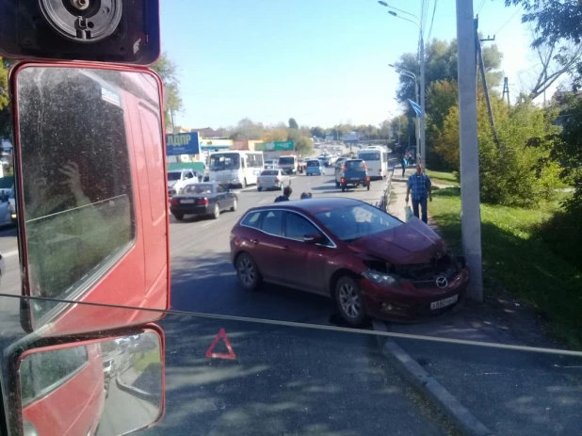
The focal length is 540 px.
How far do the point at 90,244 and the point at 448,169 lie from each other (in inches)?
725

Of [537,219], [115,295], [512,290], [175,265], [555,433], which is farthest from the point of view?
[537,219]

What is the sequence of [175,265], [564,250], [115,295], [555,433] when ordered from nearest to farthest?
[555,433], [115,295], [175,265], [564,250]

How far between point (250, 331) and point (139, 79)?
1.16 m

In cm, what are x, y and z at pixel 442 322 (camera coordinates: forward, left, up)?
(464, -130, -90)

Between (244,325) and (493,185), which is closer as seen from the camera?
(244,325)

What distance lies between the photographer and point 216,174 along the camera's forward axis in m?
14.7

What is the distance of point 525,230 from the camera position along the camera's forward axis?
13078mm

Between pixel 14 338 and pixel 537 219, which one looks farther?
pixel 537 219

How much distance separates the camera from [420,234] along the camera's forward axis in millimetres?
5875

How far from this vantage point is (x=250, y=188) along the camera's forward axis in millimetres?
14250

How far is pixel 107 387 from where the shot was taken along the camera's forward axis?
1.88 metres

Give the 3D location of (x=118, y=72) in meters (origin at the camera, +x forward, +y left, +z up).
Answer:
(2.19, 0.70, 0.59)

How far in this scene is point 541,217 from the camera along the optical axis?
14.1m

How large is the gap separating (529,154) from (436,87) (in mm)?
5071

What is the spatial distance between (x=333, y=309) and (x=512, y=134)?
11053 millimetres

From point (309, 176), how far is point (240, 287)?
52.8 feet

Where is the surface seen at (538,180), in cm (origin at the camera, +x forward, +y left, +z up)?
(1391, -637, 97)

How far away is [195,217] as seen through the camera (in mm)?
7316

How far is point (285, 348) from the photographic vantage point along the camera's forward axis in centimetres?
198

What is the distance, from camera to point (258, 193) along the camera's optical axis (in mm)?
13594

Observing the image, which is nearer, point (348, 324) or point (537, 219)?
point (348, 324)

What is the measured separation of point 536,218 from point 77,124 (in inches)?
559
